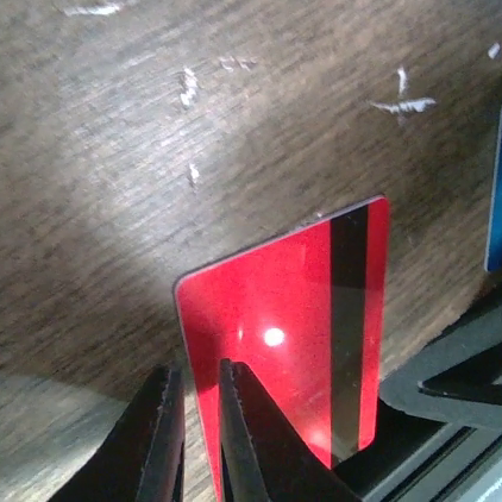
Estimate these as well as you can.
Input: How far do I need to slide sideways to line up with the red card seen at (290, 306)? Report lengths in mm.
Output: 20 right
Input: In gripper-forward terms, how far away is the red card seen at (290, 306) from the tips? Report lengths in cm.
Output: 1.5
